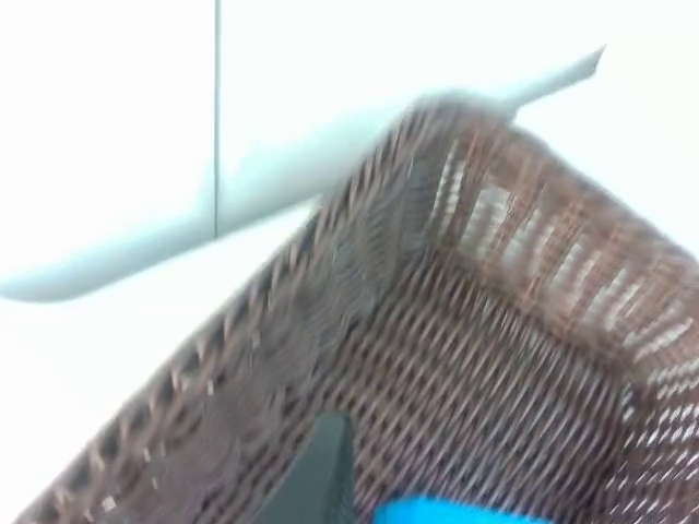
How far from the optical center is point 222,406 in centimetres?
23.6

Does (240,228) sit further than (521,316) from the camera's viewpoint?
Yes

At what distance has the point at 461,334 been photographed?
30.7cm

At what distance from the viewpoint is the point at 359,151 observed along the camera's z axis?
0.376 m

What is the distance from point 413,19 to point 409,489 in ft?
0.673

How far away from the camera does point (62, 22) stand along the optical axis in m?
0.204

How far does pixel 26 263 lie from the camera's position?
0.973ft

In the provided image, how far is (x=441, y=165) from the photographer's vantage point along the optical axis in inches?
11.47

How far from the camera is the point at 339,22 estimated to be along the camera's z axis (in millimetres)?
276

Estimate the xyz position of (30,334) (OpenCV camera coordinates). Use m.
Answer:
(-0.136, 0.025, 0.285)

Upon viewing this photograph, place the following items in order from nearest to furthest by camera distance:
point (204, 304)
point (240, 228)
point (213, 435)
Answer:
point (213, 435)
point (204, 304)
point (240, 228)

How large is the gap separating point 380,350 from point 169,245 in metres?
0.127

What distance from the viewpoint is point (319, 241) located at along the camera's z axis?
0.245 metres

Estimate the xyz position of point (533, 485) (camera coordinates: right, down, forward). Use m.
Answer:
(0.076, 0.089, 0.285)

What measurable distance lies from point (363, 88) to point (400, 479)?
0.603 feet

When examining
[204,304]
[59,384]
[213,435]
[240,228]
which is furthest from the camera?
[240,228]

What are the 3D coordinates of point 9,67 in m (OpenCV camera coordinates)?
(-0.105, -0.064, 0.206)

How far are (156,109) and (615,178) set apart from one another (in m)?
0.255

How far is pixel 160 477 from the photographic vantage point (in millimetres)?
227

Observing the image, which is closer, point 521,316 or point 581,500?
point 581,500

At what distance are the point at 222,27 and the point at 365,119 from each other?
0.402 feet

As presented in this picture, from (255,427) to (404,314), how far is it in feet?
0.284
